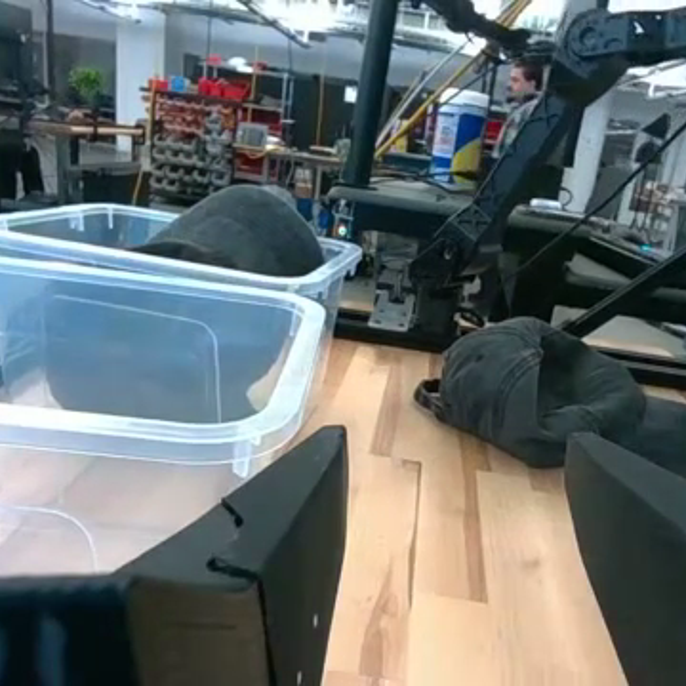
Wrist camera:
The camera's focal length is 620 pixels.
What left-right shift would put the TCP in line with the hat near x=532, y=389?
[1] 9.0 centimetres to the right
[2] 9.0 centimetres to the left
[1] 9.0 centimetres to the right

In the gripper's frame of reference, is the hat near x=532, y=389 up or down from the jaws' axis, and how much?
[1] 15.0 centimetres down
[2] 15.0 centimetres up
[1] 15.0 centimetres down

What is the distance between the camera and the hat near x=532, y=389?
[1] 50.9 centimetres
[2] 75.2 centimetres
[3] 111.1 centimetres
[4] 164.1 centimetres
[1] 50.9 centimetres

